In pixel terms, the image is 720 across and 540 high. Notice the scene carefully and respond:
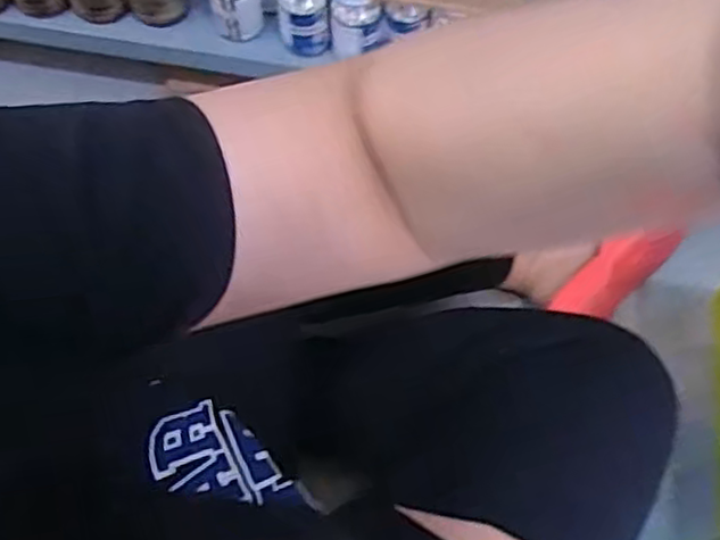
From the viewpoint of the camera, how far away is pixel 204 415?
32.5 cm

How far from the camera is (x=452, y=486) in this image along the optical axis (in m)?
0.572

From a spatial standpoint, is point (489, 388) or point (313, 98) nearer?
point (313, 98)

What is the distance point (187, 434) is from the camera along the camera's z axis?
31.6 centimetres

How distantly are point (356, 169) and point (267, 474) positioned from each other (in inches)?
5.67

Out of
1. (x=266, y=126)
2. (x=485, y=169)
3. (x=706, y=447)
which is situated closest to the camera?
(x=485, y=169)

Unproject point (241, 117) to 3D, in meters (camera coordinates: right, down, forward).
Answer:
(-0.042, -0.055, 0.282)

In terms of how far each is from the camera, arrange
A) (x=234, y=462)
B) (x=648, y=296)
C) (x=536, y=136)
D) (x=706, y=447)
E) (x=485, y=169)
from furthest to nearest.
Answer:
(x=648, y=296), (x=706, y=447), (x=234, y=462), (x=485, y=169), (x=536, y=136)

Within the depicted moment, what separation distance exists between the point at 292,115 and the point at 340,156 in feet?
0.079

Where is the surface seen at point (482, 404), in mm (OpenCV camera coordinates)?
(91, 99, 561)

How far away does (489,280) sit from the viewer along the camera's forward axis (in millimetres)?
785

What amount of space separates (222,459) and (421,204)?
137mm

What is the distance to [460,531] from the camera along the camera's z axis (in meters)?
0.519

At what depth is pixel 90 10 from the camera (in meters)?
0.827

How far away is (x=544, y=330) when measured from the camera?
21.99 inches

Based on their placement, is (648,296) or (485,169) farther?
(648,296)

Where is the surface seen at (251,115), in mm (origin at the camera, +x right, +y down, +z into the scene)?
(-39, -56, 283)

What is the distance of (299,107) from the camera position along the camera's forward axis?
10.99 inches

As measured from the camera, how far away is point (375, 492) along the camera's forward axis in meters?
0.579

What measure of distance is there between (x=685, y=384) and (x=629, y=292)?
114 millimetres

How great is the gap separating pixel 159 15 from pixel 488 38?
0.670 metres

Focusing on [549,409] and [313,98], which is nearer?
[313,98]

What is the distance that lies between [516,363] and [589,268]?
23.2cm
